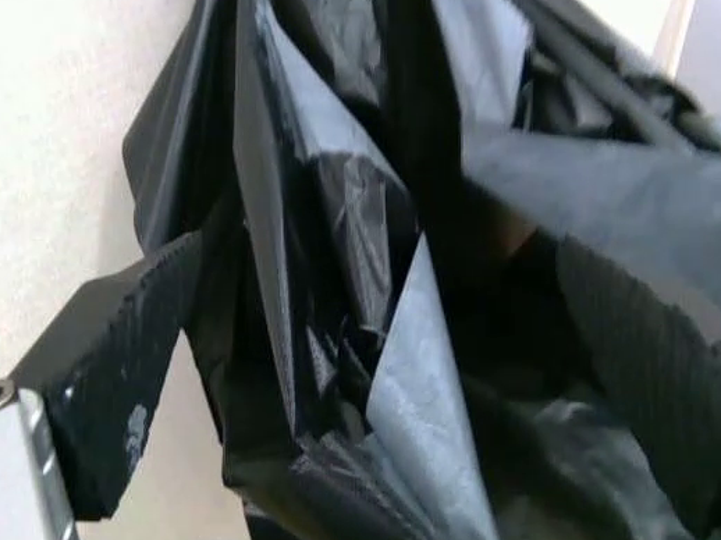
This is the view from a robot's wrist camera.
the spot at (x=355, y=192) camera depth: 17.0 centimetres.
larger camera distance the spot at (x=13, y=7) or the spot at (x=277, y=174): The spot at (x=13, y=7).
sensor-to-spot at (x=686, y=436) distance: 8.5 centimetres.
closer: the spot at (x=93, y=336) or the spot at (x=39, y=93): The spot at (x=93, y=336).
depth at the spot at (x=667, y=42): 62.8 centimetres.
